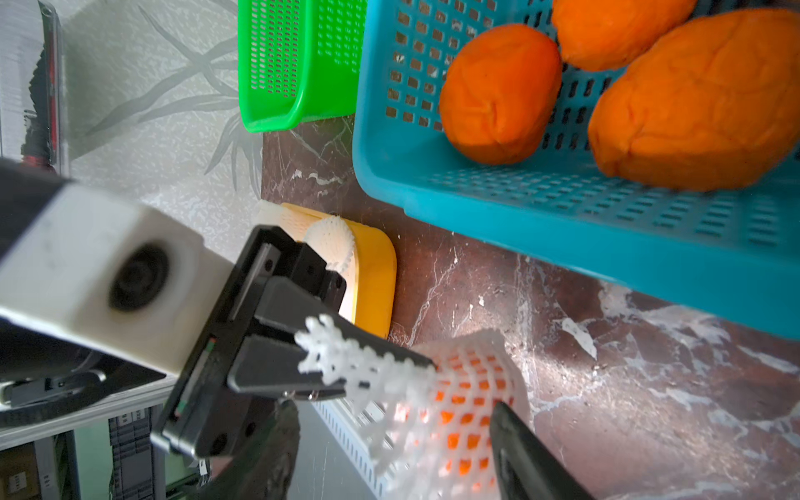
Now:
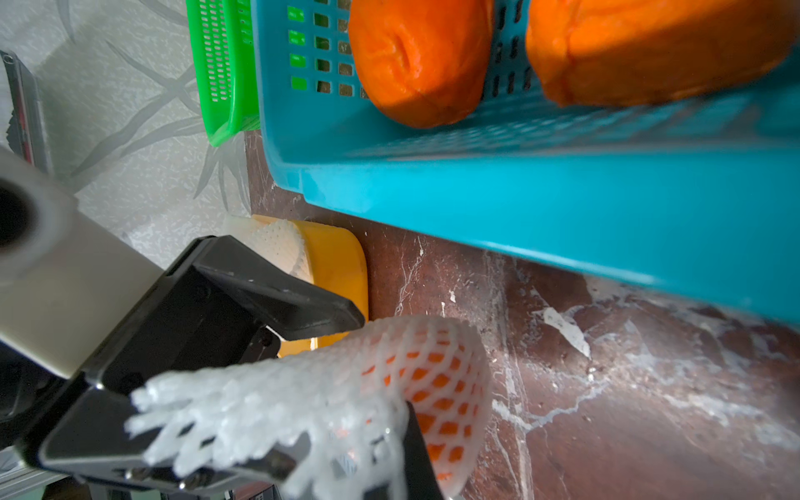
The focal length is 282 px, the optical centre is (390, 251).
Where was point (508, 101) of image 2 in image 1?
[556, 155]
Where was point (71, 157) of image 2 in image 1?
[87, 116]
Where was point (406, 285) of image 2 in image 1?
[436, 286]
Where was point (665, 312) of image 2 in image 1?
[657, 329]
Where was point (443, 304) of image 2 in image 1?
[471, 306]
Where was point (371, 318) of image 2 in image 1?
[396, 313]
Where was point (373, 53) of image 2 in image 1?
[468, 107]
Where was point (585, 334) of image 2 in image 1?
[594, 340]
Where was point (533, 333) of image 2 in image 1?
[552, 337]
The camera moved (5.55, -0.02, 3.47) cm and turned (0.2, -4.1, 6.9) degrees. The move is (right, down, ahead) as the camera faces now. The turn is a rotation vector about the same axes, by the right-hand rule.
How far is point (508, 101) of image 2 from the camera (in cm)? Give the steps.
In image 1: (556, 155)
Lens distortion: small, but non-square pixels can throw off triangulation
Estimated depth ≈ 14.9 cm
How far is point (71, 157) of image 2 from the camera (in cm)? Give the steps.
In image 1: (87, 116)
Lens distortion: small, but non-square pixels can throw off triangulation
Estimated depth ≈ 54.2 cm
